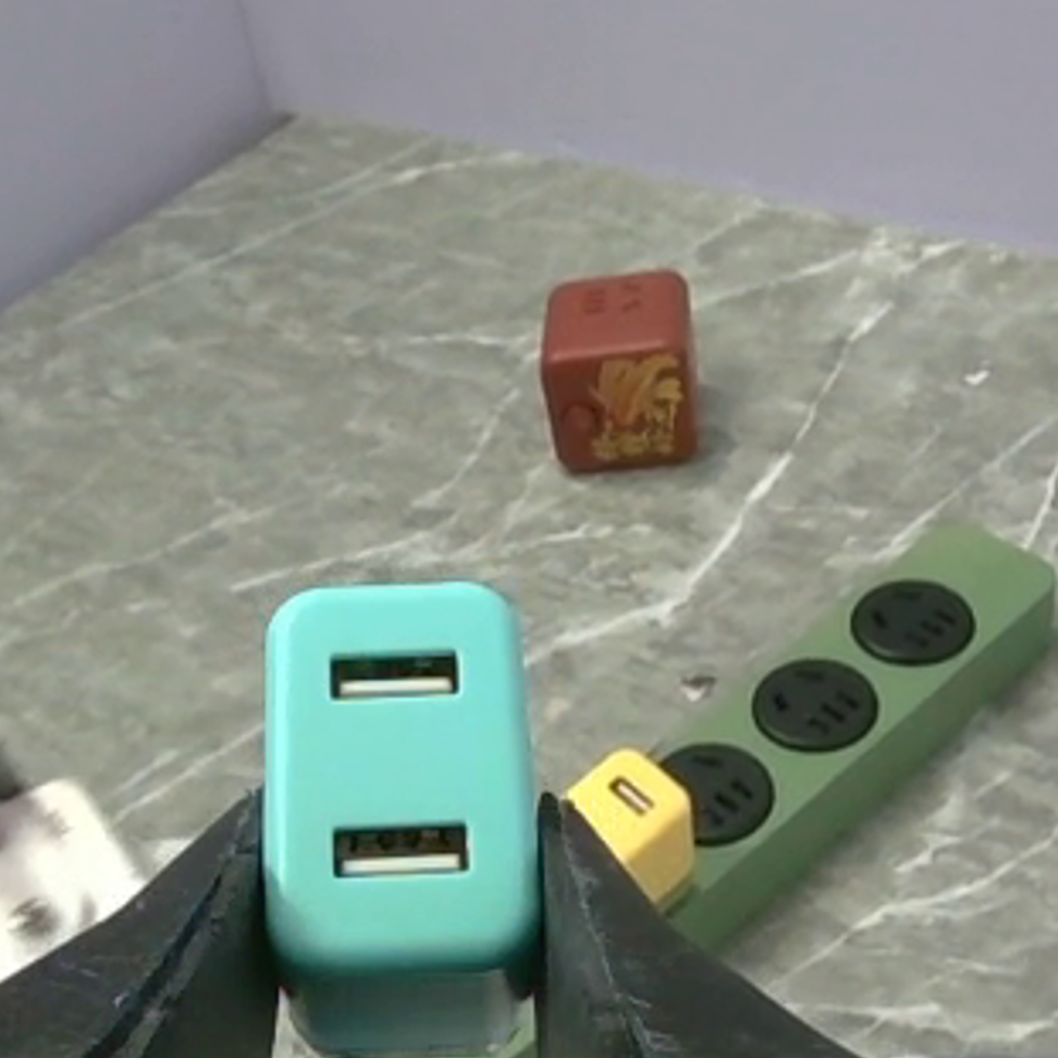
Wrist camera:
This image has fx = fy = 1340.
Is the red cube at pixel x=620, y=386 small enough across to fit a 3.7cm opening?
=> nope
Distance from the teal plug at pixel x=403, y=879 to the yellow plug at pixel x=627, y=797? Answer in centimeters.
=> roughly 22.5cm
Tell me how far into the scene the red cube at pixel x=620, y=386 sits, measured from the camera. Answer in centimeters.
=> roughly 50.8cm
